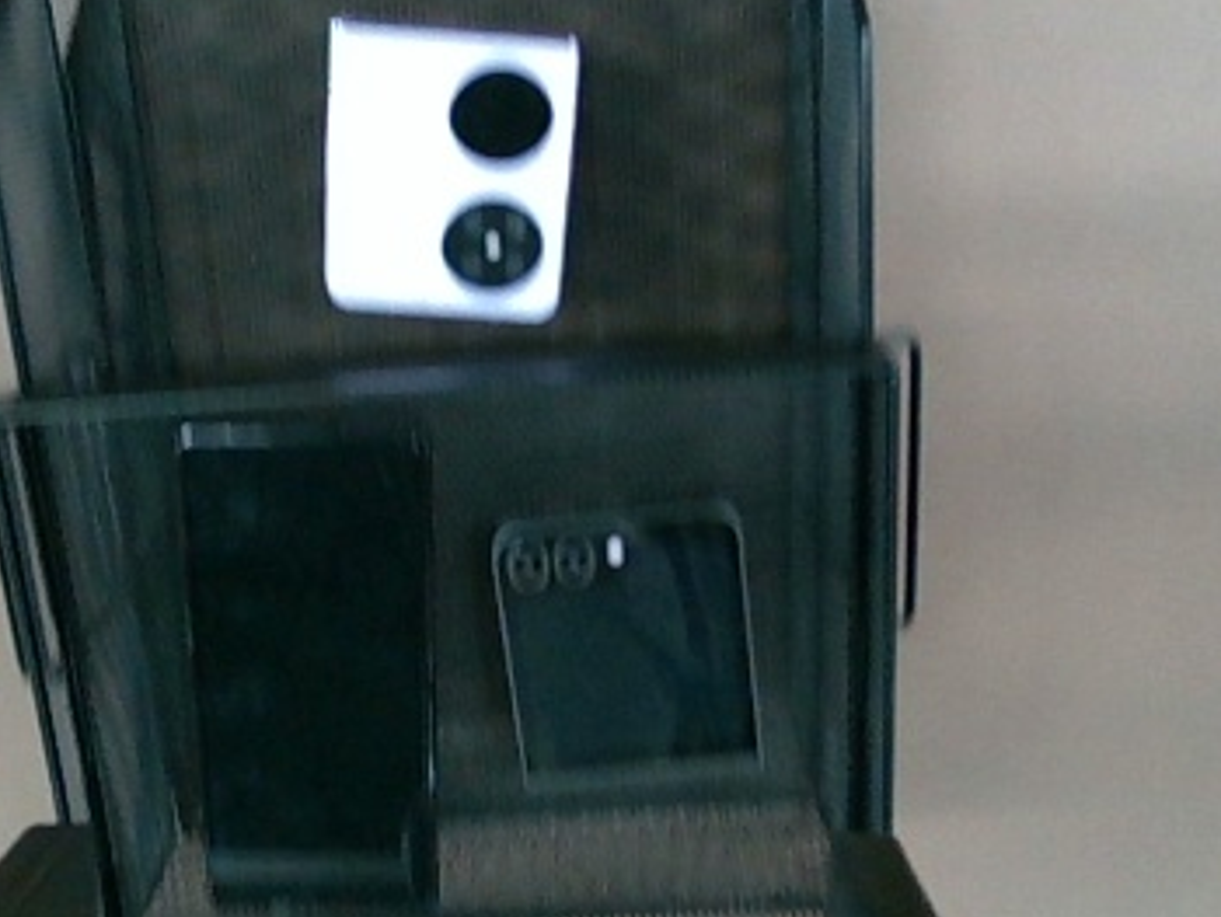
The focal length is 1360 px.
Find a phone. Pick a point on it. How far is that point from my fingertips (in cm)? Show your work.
Where the fingertips would meet: pixel (474, 876), depth ~ 16.4 cm
Phone: pixel (301, 517), depth ~ 38.7 cm
Ahead = object depth - fingertip depth = 38.7 - 16.4 = 22.3 cm
Right of the fingertips ~ -6.4 cm
Down from the fingertips ~ -2.2 cm
Total distance = sqrt(ahead**2 + right**2 + down**2) = sqrt(22.3**2 + (-6.4)**2 + (-2.2)**2) = 23.3 cm
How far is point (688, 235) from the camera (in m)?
0.50
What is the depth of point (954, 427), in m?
0.53
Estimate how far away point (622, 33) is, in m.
0.48
